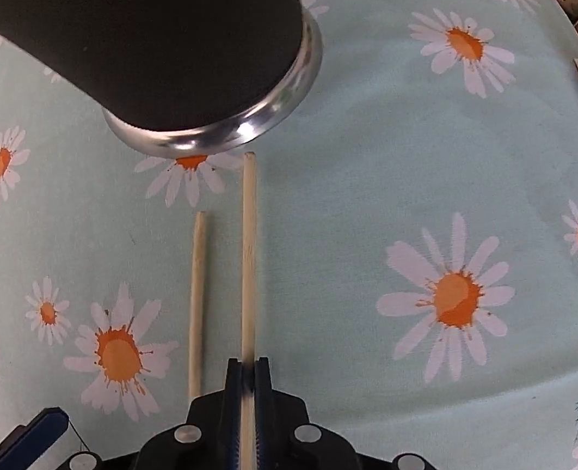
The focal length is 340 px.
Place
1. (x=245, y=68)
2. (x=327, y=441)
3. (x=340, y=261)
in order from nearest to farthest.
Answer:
1. (x=327, y=441)
2. (x=245, y=68)
3. (x=340, y=261)

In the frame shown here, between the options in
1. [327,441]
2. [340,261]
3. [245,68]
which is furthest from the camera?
[340,261]

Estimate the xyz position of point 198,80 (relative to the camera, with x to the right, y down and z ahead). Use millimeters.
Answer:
(-30, -56, 107)

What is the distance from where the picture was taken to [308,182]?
0.459 ft

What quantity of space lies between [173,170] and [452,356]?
5.88 inches

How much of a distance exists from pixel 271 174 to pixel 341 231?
0.038 meters

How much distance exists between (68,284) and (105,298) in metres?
0.027

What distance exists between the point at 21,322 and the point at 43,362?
1.18 inches

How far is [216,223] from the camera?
14.1cm

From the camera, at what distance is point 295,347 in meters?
0.131

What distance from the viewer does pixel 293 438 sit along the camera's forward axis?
0.235ft

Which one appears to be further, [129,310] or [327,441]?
[129,310]

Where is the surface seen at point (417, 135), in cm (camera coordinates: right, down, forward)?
(5.8, -4.6, 13.8)

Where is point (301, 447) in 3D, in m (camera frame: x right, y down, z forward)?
(0.004, 0.050, 0.068)

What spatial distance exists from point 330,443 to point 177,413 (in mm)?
93

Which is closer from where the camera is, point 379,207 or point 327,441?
point 327,441

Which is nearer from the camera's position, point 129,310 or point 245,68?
point 245,68

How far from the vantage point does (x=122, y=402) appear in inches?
5.29

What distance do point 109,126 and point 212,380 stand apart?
13.9cm

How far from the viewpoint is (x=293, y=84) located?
0.140 meters

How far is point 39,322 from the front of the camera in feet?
0.475

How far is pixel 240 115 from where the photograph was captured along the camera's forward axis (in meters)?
0.138

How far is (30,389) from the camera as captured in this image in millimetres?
140
